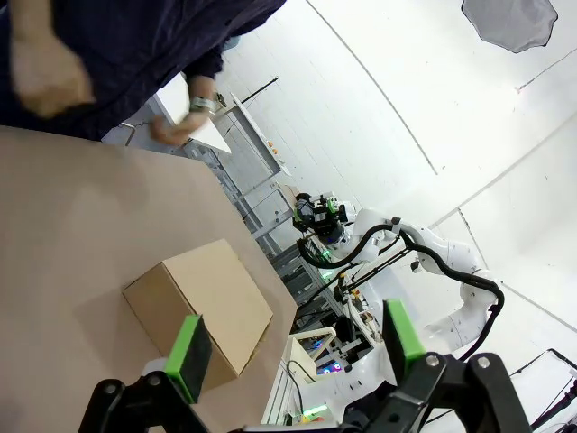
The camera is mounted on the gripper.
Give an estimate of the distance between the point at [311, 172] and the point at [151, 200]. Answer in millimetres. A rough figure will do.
3659 millimetres
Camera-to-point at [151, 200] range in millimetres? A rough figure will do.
613 millimetres
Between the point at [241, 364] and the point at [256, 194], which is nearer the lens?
the point at [241, 364]
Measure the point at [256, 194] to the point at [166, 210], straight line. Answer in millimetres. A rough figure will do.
3223 millimetres
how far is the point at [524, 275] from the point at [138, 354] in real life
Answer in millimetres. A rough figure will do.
4387 millimetres
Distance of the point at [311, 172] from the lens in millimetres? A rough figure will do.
4181 millimetres
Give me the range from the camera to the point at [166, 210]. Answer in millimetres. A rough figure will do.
652 millimetres
